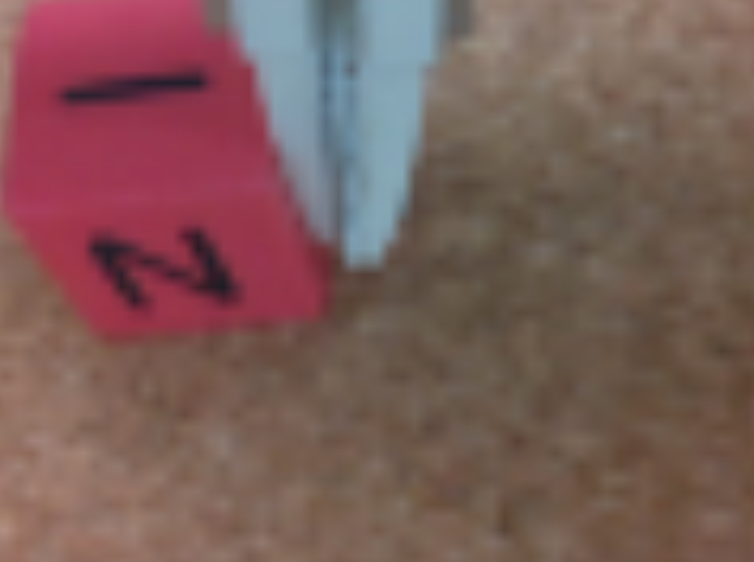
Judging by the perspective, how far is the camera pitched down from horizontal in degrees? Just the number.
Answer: 62
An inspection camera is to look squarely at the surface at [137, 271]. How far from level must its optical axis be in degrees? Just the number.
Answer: 4
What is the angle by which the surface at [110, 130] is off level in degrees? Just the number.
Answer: 5
